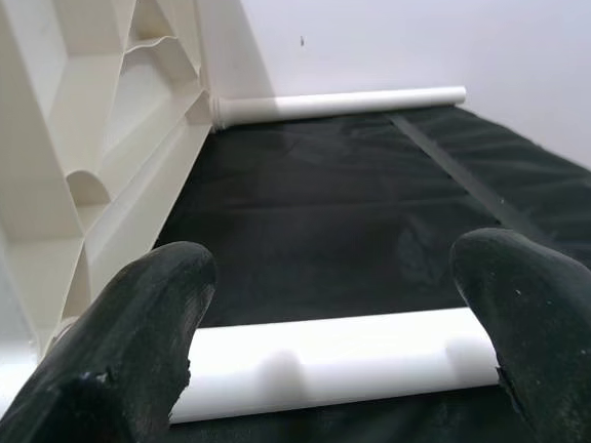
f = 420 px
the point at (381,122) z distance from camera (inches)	22.8
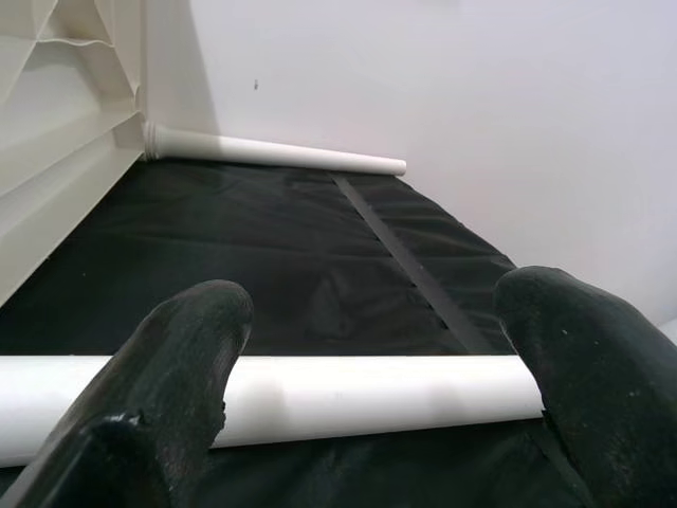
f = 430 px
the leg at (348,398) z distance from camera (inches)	7.6
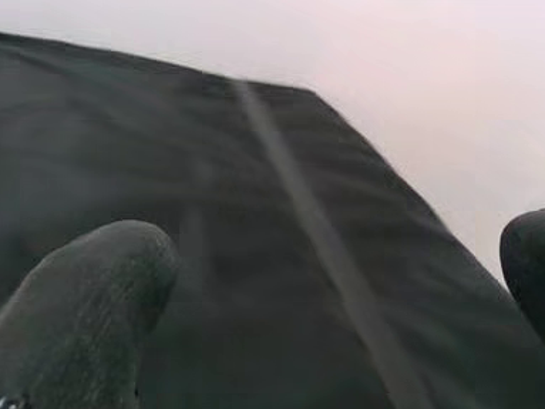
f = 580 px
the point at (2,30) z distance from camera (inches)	23.5
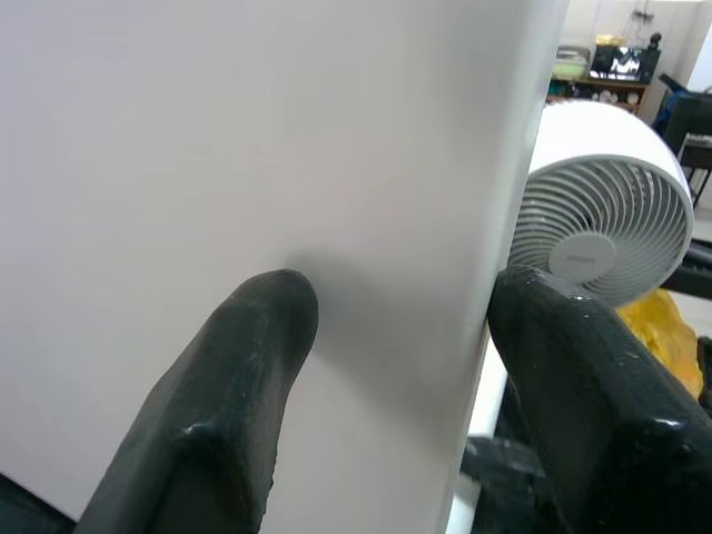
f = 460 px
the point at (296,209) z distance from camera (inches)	3.9
